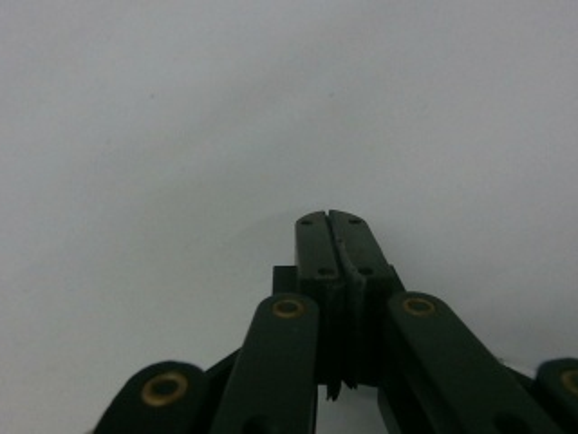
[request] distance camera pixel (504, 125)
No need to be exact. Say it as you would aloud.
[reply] Eleven centimetres
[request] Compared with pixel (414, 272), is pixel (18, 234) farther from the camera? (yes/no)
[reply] Yes
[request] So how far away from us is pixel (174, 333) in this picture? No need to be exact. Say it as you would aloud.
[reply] Twelve centimetres
